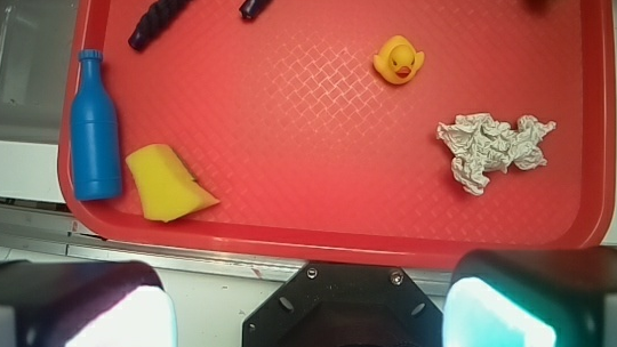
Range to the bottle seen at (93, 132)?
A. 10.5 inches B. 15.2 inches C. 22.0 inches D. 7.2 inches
A
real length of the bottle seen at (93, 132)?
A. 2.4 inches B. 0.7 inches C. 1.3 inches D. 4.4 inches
D
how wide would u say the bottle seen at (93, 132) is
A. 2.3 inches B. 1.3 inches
B
